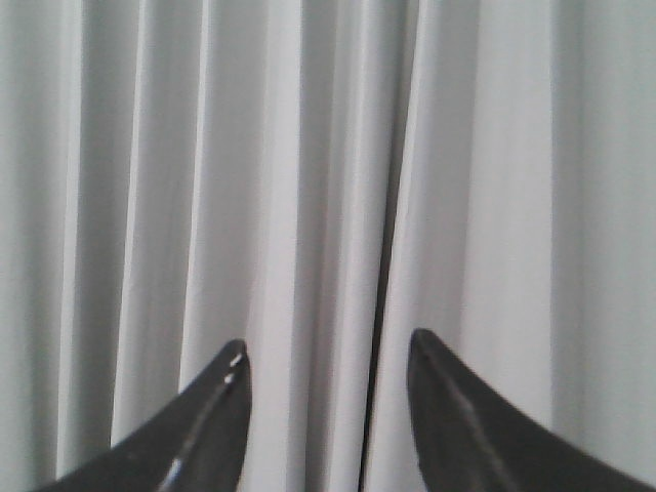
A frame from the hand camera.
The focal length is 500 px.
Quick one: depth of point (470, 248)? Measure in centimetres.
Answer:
Approx. 68.3 cm
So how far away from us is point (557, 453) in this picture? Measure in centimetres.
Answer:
Approx. 6.8 cm
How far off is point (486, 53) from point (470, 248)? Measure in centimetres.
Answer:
Approx. 25.8 cm
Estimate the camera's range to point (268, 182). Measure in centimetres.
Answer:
Approx. 70.9 cm
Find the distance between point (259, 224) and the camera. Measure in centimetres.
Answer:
Approx. 71.4 cm
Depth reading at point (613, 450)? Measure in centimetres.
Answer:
Approx. 63.9 cm
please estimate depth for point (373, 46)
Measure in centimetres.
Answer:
Approx. 64.8 cm
